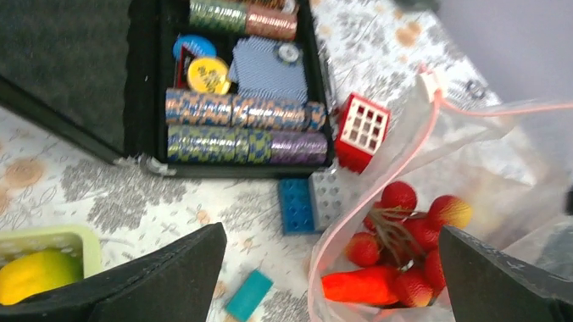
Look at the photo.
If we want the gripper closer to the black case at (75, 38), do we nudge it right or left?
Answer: left
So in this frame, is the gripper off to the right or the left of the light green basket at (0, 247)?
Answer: right
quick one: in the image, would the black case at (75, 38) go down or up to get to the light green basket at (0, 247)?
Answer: down
